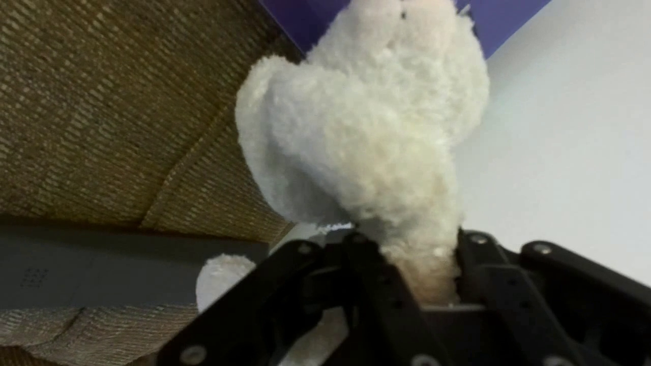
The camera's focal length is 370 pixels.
### Give the depth of the cushion @ (112, 117) relative to the camera. Measure in centimeters. Roughly is fine.
Approximately 17 centimetres.

### The toy @ (387, 137) — depth in centimeters? Roughly is fine.
Approximately 12 centimetres.

### If I'm looking through this camera, how far away is the spot at (452, 251) in centimeters? Roughly is fine.
Approximately 13 centimetres.

### Is it the case that the spot at (389, 166) lies farther from the camera than the spot at (543, 99)? Yes or no?
No.

